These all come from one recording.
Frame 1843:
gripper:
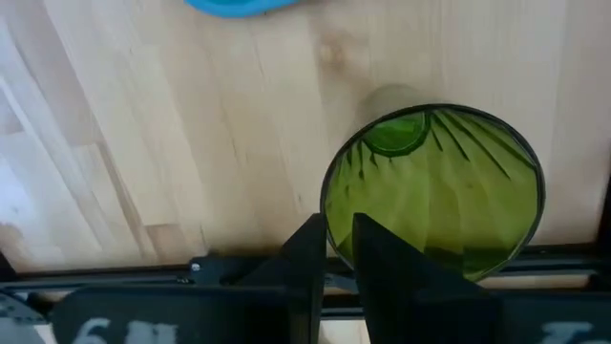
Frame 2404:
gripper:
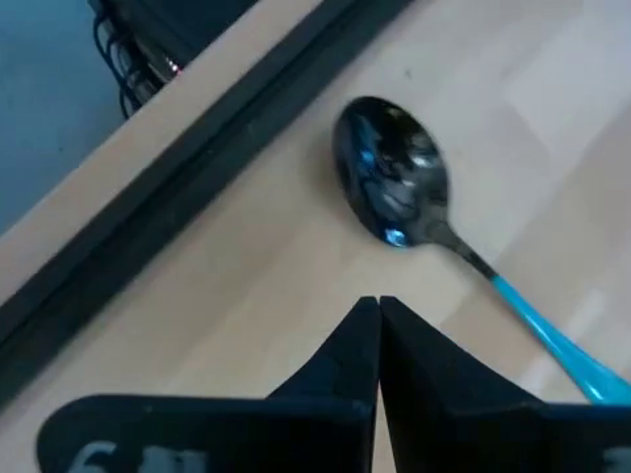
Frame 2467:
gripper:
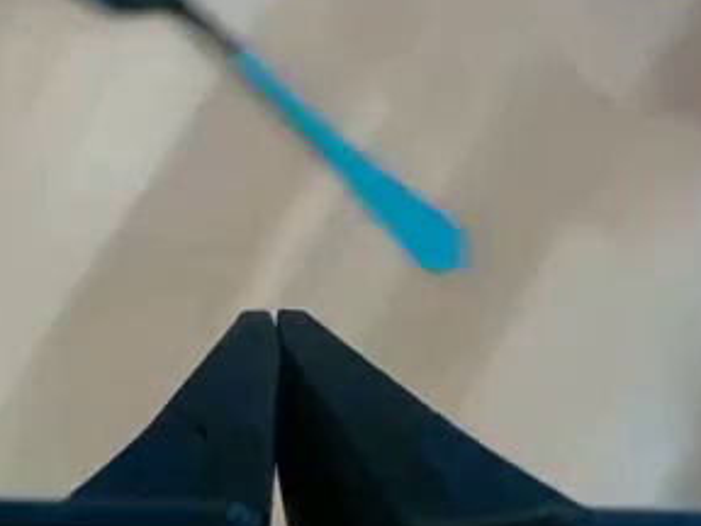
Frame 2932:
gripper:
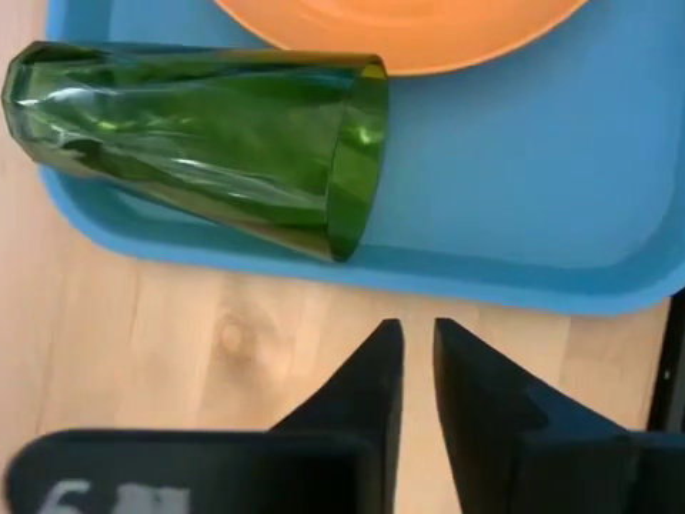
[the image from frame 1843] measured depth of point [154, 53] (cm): 28.4
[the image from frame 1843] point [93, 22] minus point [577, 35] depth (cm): 4.4
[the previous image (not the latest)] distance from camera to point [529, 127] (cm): 31.8
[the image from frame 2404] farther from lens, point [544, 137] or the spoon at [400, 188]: point [544, 137]
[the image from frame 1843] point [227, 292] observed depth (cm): 3.5
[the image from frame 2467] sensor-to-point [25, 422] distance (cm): 25.1
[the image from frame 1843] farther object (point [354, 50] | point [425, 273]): point [354, 50]
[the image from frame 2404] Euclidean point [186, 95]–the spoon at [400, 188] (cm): 8.1
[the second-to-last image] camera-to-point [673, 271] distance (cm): 34.3
